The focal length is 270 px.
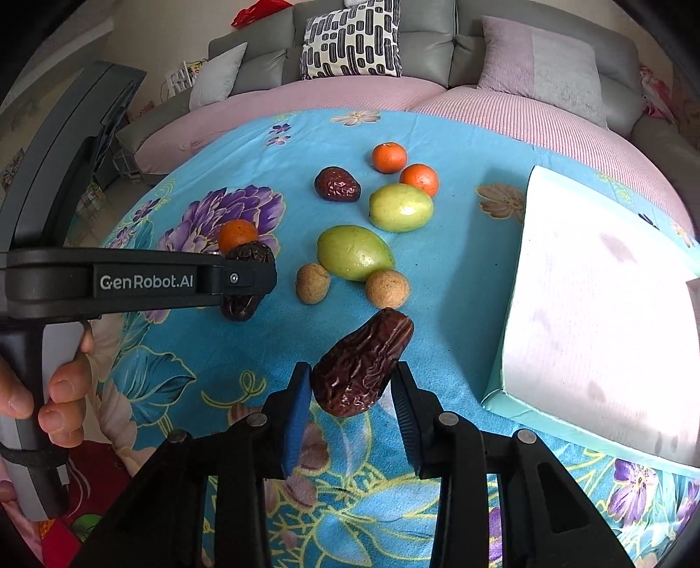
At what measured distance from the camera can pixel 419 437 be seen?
0.236 ft

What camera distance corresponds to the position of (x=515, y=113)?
1.191ft

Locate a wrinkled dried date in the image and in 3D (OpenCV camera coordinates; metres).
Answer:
(361, 365), at (0.005, 0.026, 0.105)

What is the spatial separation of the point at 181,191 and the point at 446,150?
1.205 ft

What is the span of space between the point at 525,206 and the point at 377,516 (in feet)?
0.729

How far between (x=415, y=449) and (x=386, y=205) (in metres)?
0.162

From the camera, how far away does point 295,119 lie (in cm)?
41.2

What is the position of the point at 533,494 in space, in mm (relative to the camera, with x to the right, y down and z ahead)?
(47, 49, 42)

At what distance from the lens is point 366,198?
9.31 inches

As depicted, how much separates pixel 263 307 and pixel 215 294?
94 mm

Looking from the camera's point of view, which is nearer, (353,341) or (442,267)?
(353,341)

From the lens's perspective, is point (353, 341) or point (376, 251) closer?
point (353, 341)

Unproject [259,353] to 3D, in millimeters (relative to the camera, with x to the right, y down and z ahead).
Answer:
(-55, 33, 158)

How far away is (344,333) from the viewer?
0.159m

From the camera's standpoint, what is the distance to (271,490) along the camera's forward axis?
0.110m

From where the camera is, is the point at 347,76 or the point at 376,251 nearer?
the point at 376,251

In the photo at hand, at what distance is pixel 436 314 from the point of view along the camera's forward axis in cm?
15.7

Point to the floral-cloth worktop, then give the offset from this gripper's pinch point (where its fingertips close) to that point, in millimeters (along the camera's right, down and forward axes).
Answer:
(455, 280), offset (70, -50, 40)

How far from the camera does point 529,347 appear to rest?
133mm
